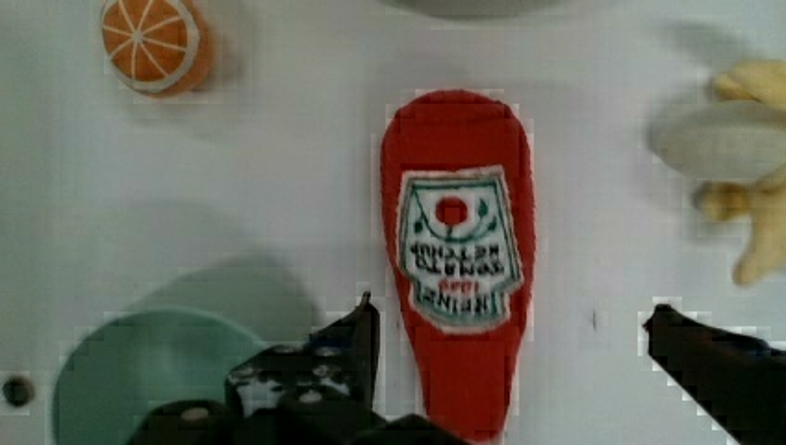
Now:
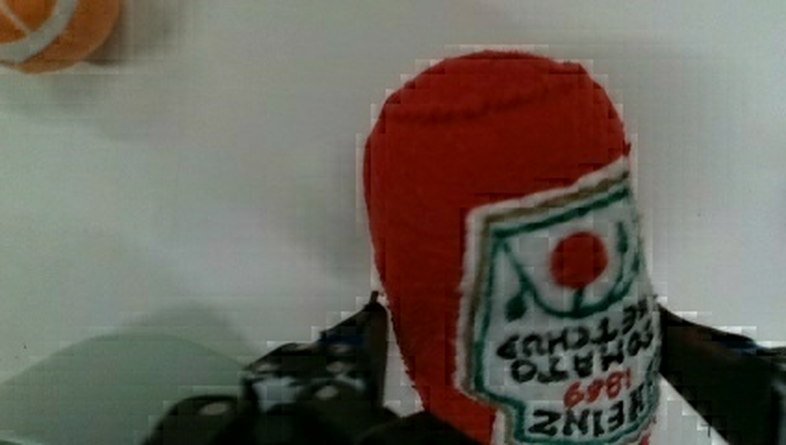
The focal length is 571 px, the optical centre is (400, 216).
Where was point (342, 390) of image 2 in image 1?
on the gripper
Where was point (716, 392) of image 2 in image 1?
on the gripper
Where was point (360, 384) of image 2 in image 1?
on the gripper
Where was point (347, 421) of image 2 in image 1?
on the gripper
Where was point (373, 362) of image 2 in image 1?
on the gripper
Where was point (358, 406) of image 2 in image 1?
on the gripper
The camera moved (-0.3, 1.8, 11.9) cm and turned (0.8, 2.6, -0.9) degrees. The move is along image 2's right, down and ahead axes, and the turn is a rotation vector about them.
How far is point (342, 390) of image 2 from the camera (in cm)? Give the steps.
Same point in image 1: it moves with the camera, so can't triangulate
Estimated depth ≈ 10.4 cm
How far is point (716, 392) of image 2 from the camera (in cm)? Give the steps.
Same point in image 1: it moves with the camera, so can't triangulate
Estimated depth ≈ 13.4 cm
